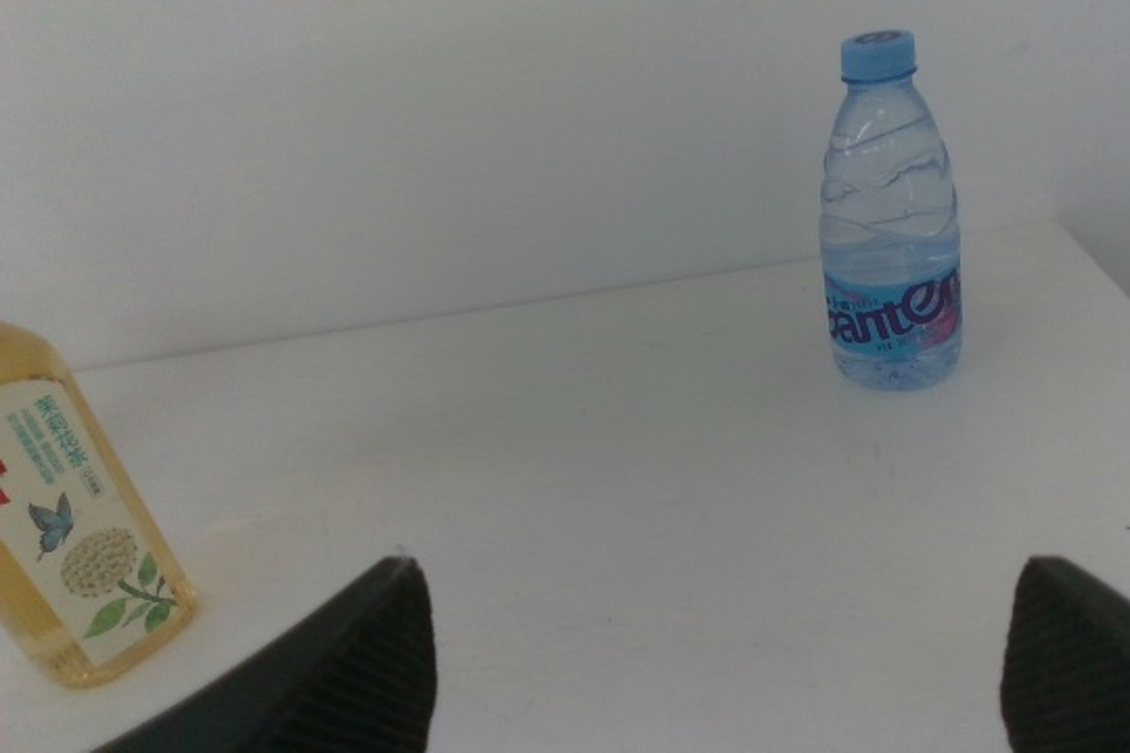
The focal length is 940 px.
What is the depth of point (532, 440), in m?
0.486
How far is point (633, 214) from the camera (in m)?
0.611
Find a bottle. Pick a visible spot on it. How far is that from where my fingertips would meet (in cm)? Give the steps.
Where the fingertips would meet: pixel (714, 636), depth ≈ 11.9 cm
Bottle: pixel (890, 197), depth ≈ 42.7 cm
Ahead = object depth - fingertip depth = 42.7 - 11.9 = 30.8 cm
Right of the fingertips ≈ 9.8 cm
Down from the fingertips ≈ -11.5 cm
Total distance = sqrt(ahead^2 + right^2 + down^2) = sqrt(30.8^2 + 9.8^2 + (-11.5)^2) = 34.3 cm
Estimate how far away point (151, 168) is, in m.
0.599
